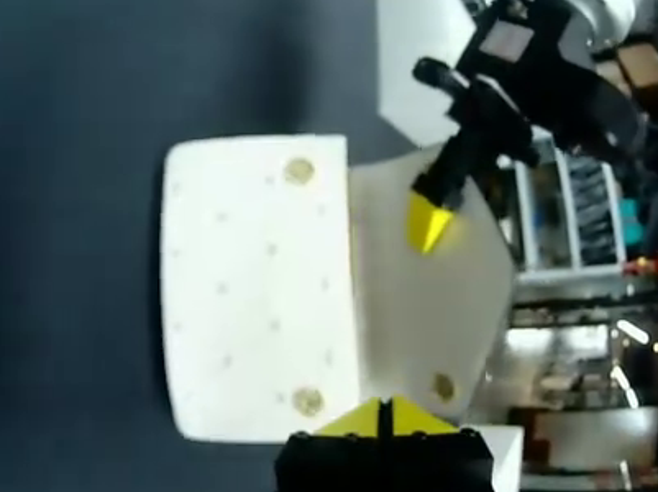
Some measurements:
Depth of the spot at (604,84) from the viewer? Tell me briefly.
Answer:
From the lens, the spot at (604,84) is about 5.1 inches away.
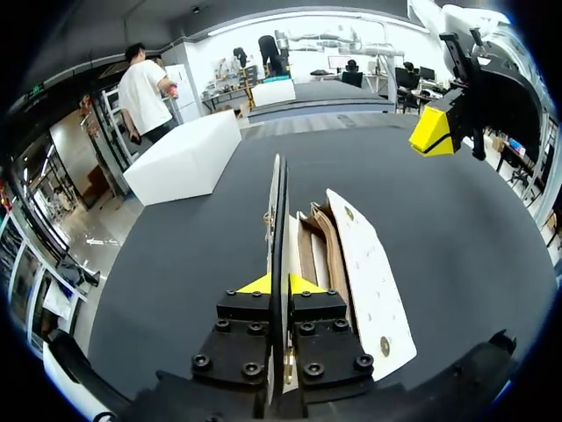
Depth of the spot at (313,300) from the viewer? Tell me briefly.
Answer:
From the lens, the spot at (313,300) is about 3.2 inches away.
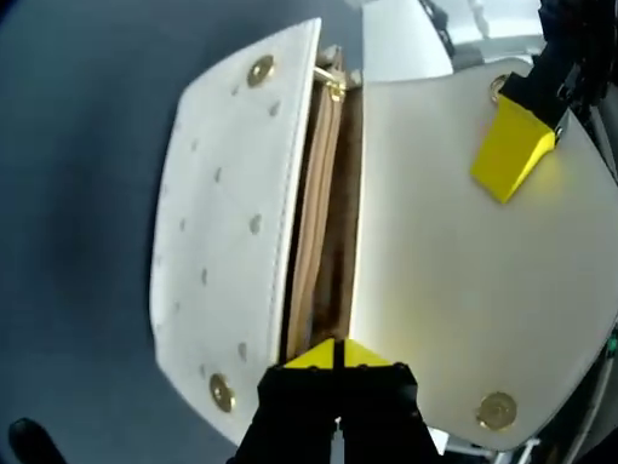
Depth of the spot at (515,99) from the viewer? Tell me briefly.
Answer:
From the lens, the spot at (515,99) is about 2.5 inches away.
